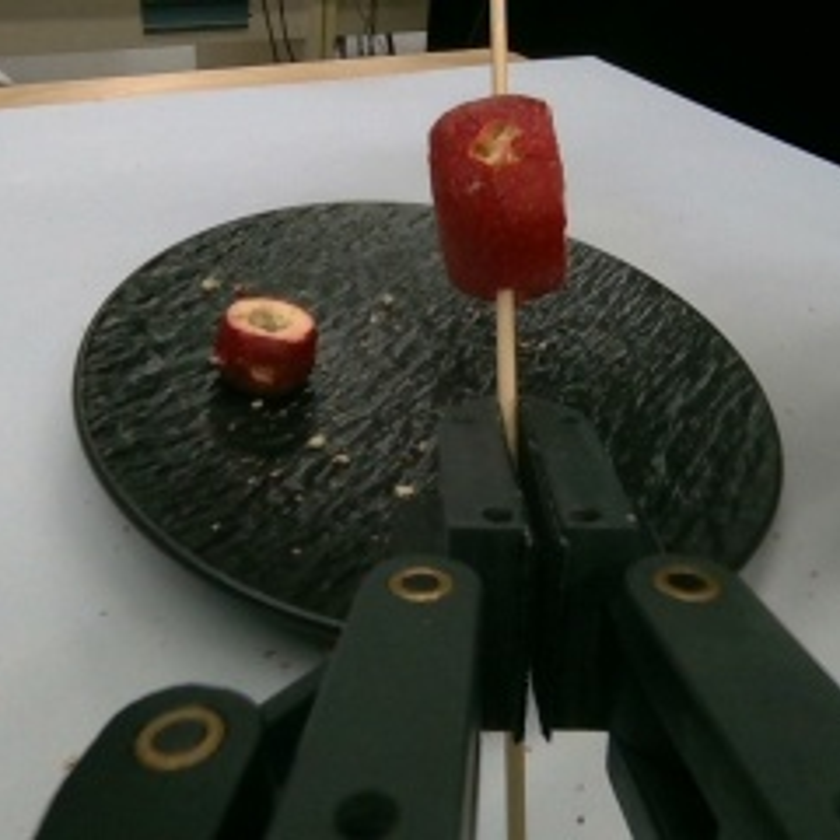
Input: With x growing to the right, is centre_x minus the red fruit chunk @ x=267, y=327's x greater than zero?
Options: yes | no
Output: yes
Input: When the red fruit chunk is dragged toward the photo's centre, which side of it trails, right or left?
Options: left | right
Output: left
